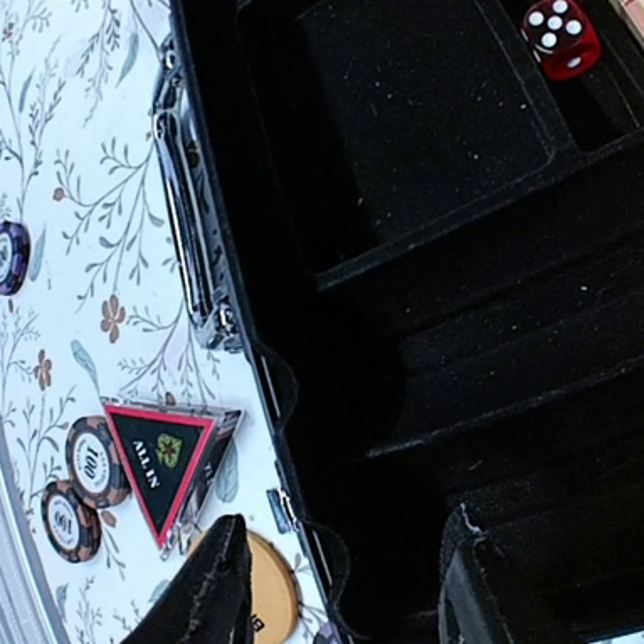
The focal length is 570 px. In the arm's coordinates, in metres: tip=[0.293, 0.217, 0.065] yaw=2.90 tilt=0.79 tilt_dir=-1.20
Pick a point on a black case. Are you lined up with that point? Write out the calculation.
Black case: at (567, 311)
Spot straight below the gripper: (439, 481)
Error right in the picture ~ 0.032 m
Error up in the picture ~ 0.041 m
Picture right, in the arm's axes = (cos(yaw), sin(yaw)) = (cos(2.90), sin(2.90)) = (-0.971, 0.239)
Picture up, in the arm's axes = (-sin(yaw), cos(yaw)) = (-0.239, -0.971)
Move = error right * picture right + error up * picture up = 0.032 * (-0.971, 0.239) + 0.041 * (-0.239, -0.971) = (-0.041, -0.032) m
New position = tip + move = (0.293, 0.217) + (-0.041, -0.032) = (0.252, 0.185) m
Length of the move = sqrt((-0.041)**2 + (-0.032)**2) = 0.052 m
Lined up (within 0.02 m)? 0.052 >= 0.02, so no
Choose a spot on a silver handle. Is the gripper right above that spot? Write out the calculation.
Silver handle: at (187, 219)
Spot straight below the gripper: (439, 481)
Error right in the picture ~ -0.089 m
Error up in the picture ~ 0.079 m
Picture right, in the arm's axes = (cos(yaw), sin(yaw)) = (cos(2.90), sin(2.90)) = (-0.971, 0.239)
Picture up, in the arm's axes = (-sin(yaw), cos(yaw)) = (-0.239, -0.971)
Move = error right * picture right + error up * picture up = -0.089 * (-0.971, 0.239) + 0.079 * (-0.239, -0.971) = (0.068, -0.098) m
New position = tip + move = (0.293, 0.217) + (0.068, -0.098) = (0.361, 0.119) m
Length of the move = sqrt(0.068**2 + (-0.098)**2) = 0.119 m
Lined up (within 0.02 m)? 0.119 >= 0.02, so no
